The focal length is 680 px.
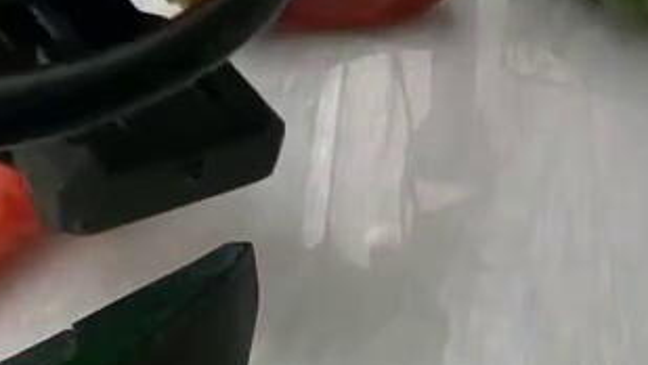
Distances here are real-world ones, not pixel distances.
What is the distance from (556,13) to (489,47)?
35 mm

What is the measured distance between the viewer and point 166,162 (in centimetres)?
14.4

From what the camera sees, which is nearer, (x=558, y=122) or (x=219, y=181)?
(x=219, y=181)

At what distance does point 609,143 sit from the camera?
0.241m

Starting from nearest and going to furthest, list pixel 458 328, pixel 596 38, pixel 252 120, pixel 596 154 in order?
pixel 252 120 < pixel 458 328 < pixel 596 154 < pixel 596 38

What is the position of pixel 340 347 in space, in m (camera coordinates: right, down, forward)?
(0.006, 0.053, 0.222)

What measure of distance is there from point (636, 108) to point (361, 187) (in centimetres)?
11.0

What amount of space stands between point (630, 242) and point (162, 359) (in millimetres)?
184

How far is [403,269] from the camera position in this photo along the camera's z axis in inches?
9.14

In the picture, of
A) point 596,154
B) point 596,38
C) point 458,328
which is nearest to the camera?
point 458,328

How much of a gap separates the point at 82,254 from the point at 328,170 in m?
0.096

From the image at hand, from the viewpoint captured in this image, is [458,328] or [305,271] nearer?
[458,328]

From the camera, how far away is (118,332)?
0.256ft

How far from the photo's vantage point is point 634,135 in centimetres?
24.1

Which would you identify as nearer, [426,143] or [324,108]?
[426,143]

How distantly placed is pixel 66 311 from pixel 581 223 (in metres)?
0.184

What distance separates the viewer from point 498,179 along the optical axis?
244mm

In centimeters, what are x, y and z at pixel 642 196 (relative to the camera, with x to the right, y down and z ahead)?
(11.2, 0.5, 22.6)

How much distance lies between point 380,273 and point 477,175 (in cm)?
5.2

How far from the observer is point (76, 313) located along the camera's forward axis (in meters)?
0.252

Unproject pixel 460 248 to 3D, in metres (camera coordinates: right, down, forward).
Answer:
(0.047, 0.023, 0.231)

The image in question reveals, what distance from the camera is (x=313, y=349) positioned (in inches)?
8.80

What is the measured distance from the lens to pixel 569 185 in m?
0.235
